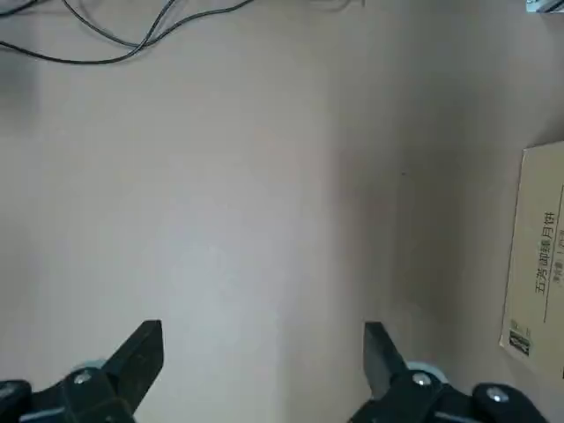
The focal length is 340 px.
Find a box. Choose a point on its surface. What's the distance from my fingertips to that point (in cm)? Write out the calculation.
Where the fingertips would meet: pixel (265, 327), depth ≈ 15.6 cm
Box: pixel (533, 316), depth ≈ 51.7 cm
Ahead = object depth − fingertip depth = 51.7 − 15.6 = 36.1 cm
Right of the fingertips ≈ 39.0 cm
Down from the fingertips ≈ 10.3 cm
Distance = √(ahead² + right² + down²) = √(36.1² + 39.0² + 10.3²) = 54.1 cm
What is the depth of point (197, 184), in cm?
58.4
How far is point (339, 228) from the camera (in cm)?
58.3
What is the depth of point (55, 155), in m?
0.585
